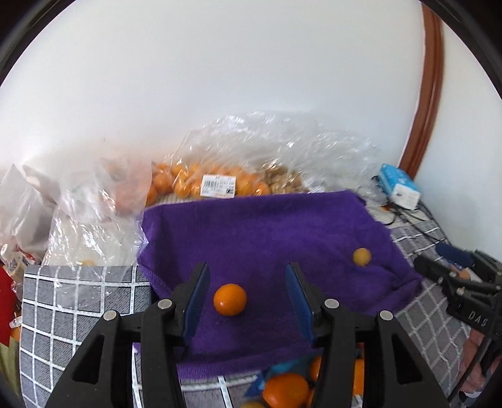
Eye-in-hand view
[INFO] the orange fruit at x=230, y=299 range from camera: 16.6 cm
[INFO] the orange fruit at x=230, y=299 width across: 3.3 cm
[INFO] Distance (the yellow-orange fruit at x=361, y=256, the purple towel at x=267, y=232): 13.9 cm
